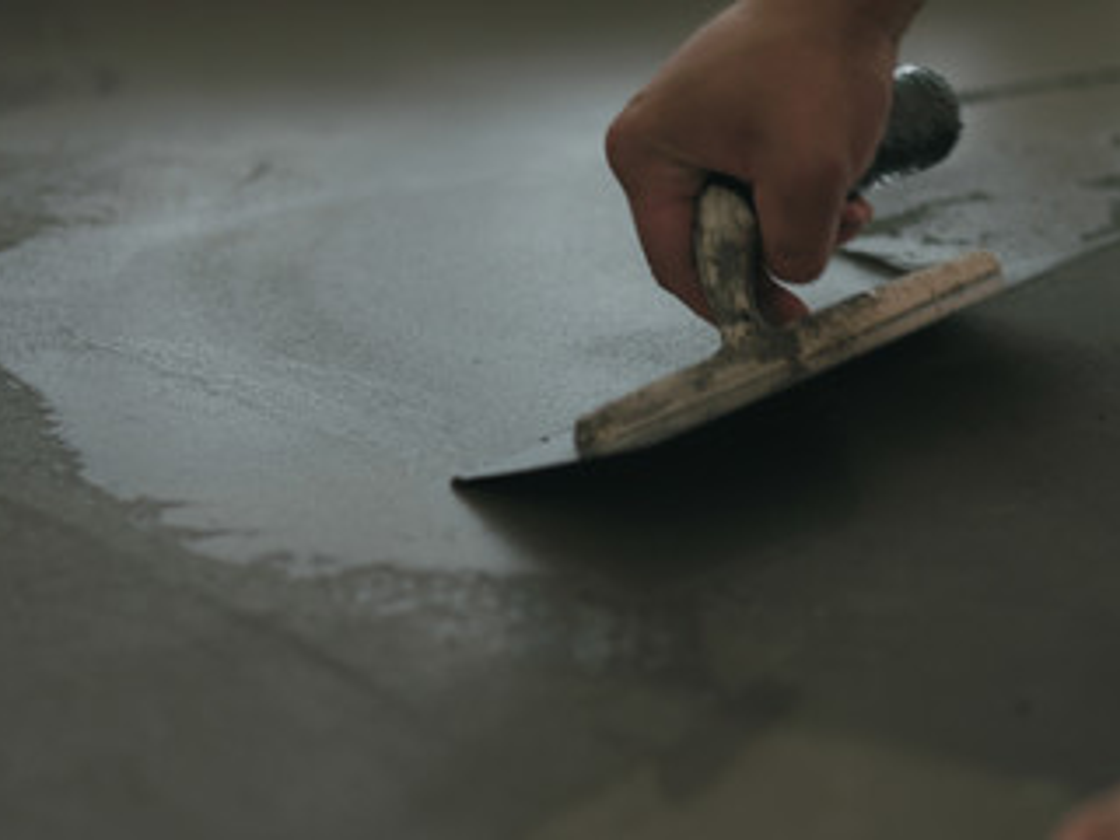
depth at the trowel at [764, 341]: 0.82 m
